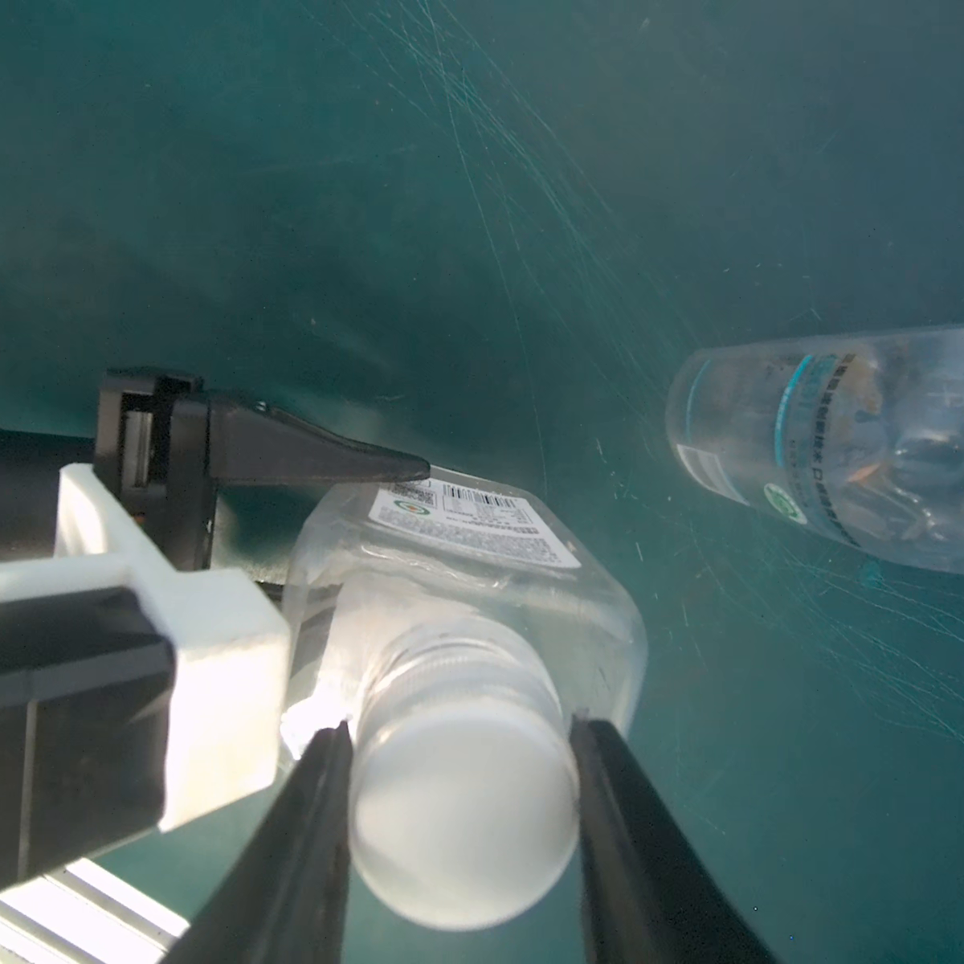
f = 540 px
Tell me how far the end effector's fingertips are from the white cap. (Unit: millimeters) roughly 12 millimeters
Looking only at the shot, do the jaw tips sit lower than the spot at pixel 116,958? no
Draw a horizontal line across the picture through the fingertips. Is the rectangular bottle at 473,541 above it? yes
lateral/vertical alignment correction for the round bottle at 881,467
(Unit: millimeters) right by 117 millimeters and up by 19 millimeters
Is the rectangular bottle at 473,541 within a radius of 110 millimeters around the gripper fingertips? yes
